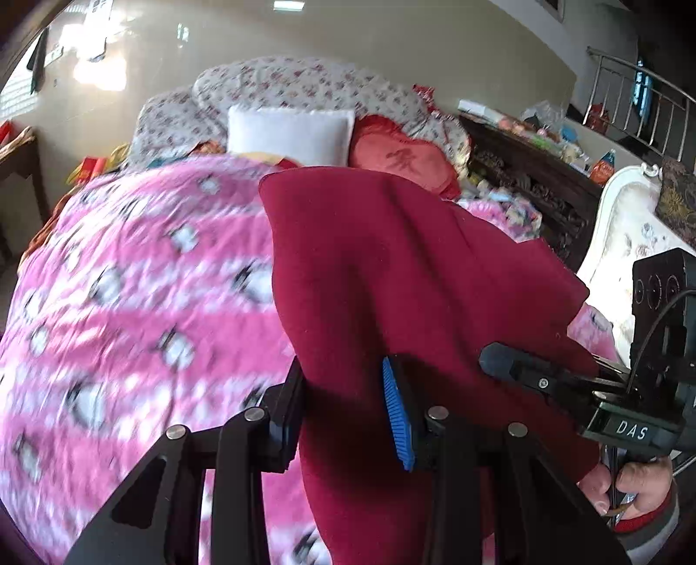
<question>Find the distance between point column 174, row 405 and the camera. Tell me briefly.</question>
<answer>18 centimeters from the camera.</answer>
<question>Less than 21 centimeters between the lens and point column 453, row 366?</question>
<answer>yes</answer>
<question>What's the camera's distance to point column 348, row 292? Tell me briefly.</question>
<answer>Depth: 13 centimeters.</answer>
